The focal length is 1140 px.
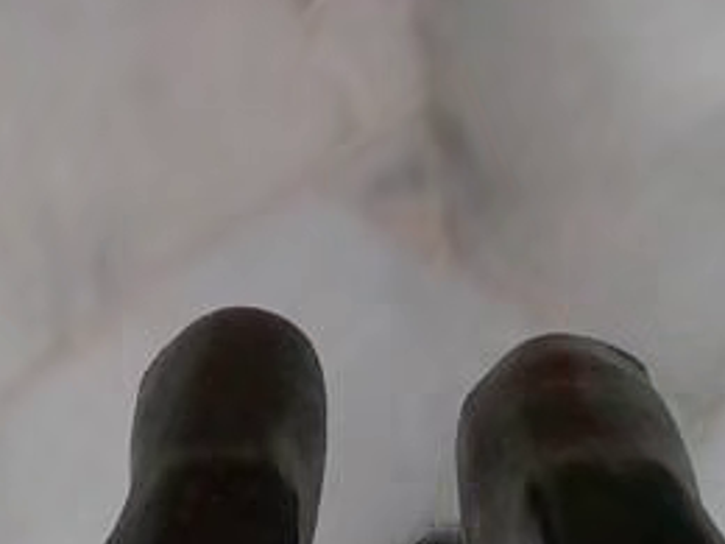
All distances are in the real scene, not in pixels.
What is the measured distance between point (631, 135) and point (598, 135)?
19mm

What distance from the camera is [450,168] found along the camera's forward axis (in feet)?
2.142

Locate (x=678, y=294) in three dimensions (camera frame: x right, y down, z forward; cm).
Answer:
(17.8, 1.4, 64.9)

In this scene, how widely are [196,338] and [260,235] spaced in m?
0.548

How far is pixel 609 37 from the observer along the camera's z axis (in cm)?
66.3

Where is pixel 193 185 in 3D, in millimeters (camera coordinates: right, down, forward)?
(-97, -49, 651)

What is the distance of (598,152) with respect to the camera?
65.6cm

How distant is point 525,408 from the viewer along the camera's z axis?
0.291 feet

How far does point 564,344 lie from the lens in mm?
99

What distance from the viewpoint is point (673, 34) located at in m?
0.664

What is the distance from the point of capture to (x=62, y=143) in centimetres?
65.5

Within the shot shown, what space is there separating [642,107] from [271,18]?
21.7 cm

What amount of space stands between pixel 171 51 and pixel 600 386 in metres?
0.600

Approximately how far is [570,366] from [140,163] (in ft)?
1.909

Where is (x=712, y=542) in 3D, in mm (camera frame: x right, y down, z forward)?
(22, 17, 72)

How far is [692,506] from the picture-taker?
0.247 ft

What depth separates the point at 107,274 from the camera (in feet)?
2.119

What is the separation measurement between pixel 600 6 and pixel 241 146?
0.721ft
